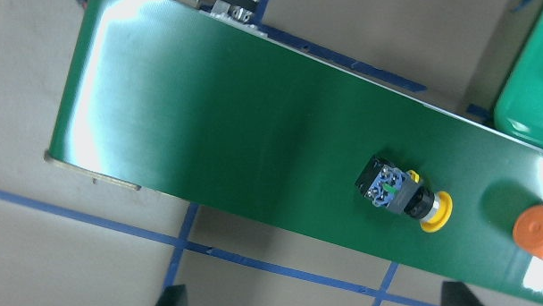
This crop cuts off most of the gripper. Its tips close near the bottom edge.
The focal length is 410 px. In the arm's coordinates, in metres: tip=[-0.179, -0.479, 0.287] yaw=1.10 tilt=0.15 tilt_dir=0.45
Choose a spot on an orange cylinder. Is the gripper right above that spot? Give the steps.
Orange cylinder: at (537, 232)
Going straight down, the gripper lands at: (266, 163)
Error right in the image ≈ 0.260 m
Error up in the image ≈ -0.079 m
Image right, in the arm's axes = (cos(yaw), sin(yaw)) = (cos(1.10), sin(1.10)) = (0.454, 0.891)
Image up, in the arm's axes = (-sin(yaw), cos(yaw)) = (-0.891, 0.454)
Move = error right × image right + error up × image up = 0.260 × (0.454, 0.891) + (-0.079) × (-0.891, 0.454) = (0.188, 0.196) m
New position = tip + move = (-0.179, -0.479) + (0.188, 0.196) = (0.009, -0.283) m
Length of the move = √(0.188² + 0.196²) = 0.272 m
Lined up (within 0.02 m)? 0.272 ≥ 0.02, so no
